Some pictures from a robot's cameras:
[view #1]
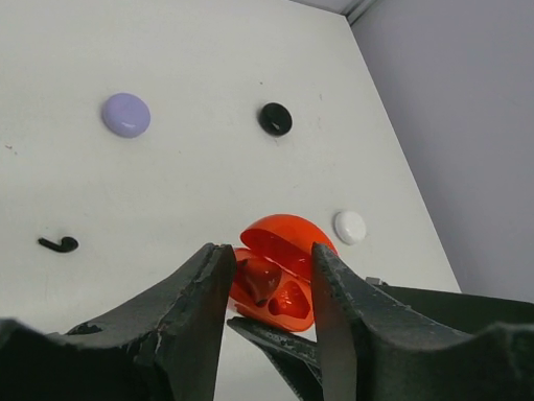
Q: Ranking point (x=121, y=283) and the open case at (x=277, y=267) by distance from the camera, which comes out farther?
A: point (x=121, y=283)
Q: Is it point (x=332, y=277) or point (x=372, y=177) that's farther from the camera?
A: point (x=372, y=177)
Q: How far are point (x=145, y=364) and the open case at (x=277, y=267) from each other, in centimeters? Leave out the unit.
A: 10.0
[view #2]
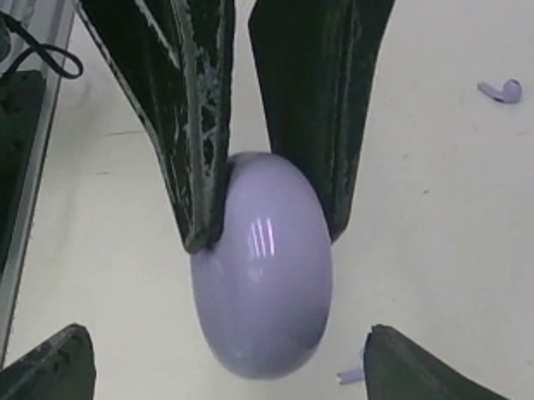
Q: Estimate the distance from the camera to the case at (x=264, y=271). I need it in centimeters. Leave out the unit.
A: 12.4
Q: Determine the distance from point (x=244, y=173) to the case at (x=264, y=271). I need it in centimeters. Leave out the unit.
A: 2.1
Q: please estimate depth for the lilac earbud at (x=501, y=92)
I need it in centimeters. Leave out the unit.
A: 51.1
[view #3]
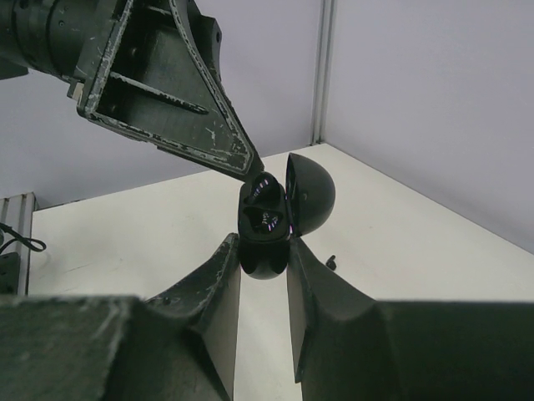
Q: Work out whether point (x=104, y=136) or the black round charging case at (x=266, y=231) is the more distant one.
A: point (x=104, y=136)
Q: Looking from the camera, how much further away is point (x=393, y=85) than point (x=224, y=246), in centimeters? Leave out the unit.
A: 56.8
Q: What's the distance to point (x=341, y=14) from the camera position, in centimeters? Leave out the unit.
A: 77.0
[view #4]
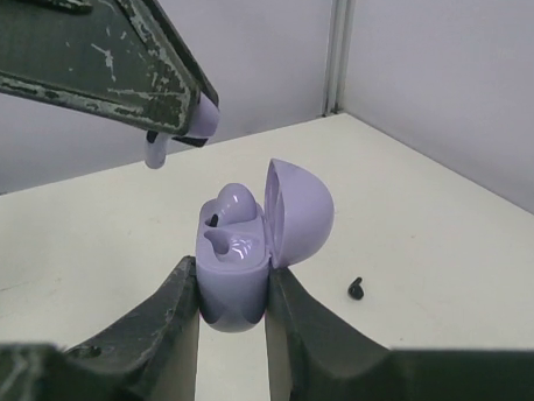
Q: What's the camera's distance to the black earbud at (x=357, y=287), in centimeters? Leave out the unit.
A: 48.2
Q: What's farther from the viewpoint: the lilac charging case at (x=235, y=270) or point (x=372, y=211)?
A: point (x=372, y=211)
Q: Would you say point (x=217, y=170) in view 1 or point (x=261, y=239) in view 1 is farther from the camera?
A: point (x=217, y=170) in view 1
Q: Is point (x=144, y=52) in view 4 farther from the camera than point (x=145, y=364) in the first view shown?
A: yes
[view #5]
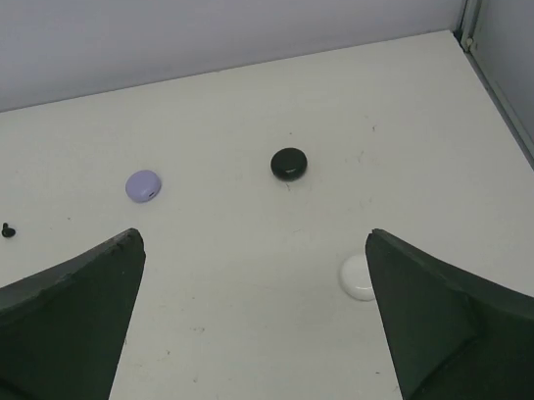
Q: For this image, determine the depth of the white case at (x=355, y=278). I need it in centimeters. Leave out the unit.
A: 40.2
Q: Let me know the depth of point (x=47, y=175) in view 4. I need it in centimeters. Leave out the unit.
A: 73.5
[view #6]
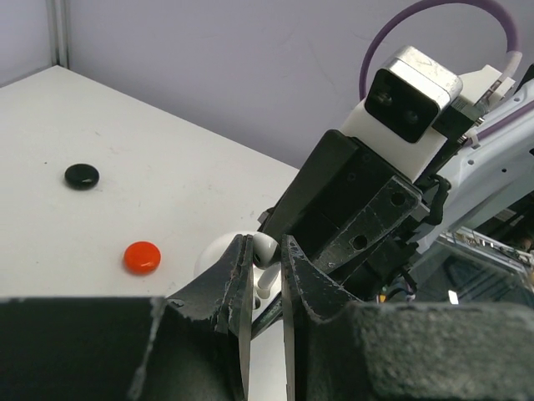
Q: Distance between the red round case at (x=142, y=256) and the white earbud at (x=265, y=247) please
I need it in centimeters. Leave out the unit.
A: 35.5
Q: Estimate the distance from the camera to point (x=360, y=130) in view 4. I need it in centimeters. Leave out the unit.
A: 82.7
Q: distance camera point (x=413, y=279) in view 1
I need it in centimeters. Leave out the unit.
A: 62.3
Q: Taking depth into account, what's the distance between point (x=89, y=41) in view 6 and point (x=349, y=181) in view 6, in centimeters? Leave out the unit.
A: 77.2
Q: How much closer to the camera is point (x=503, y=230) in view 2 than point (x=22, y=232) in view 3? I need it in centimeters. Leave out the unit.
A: 12.5
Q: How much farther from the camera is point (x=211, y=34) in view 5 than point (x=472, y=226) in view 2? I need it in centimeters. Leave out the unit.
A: 21.2
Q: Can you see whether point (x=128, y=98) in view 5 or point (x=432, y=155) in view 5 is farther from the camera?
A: point (x=128, y=98) in view 5
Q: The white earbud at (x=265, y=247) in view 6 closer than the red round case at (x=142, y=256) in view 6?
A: yes
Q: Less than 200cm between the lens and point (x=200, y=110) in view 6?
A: yes
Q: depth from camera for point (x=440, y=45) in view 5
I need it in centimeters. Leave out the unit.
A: 61.0
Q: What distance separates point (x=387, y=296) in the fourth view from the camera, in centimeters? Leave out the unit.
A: 48.1
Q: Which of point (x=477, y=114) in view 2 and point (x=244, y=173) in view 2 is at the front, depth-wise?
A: point (x=244, y=173) in view 2
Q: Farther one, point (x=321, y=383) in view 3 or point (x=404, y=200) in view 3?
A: point (x=404, y=200) in view 3
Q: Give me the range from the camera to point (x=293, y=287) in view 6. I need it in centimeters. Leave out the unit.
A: 8.8
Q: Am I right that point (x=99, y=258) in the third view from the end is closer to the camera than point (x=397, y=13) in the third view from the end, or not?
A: yes
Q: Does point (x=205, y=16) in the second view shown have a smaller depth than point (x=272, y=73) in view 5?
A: yes
